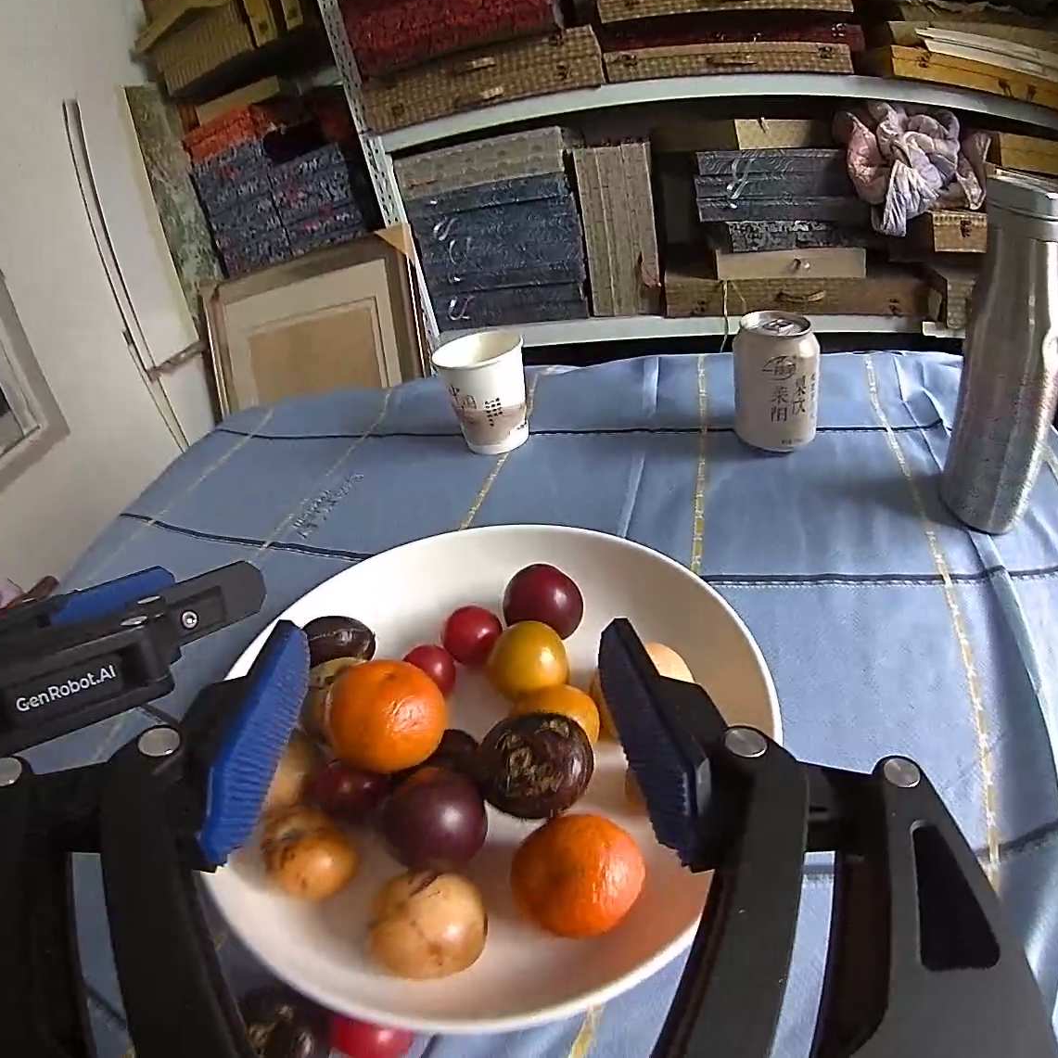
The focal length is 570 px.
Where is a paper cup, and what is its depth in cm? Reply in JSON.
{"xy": [486, 393], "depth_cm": 43.3}
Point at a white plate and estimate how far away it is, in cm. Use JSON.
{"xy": [732, 623], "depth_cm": 22.4}
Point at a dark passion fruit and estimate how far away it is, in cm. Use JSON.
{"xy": [537, 764], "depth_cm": 17.3}
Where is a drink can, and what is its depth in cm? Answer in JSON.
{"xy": [775, 379], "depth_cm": 33.6}
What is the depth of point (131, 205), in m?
1.225
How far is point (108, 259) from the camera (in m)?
1.203
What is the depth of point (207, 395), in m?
1.575
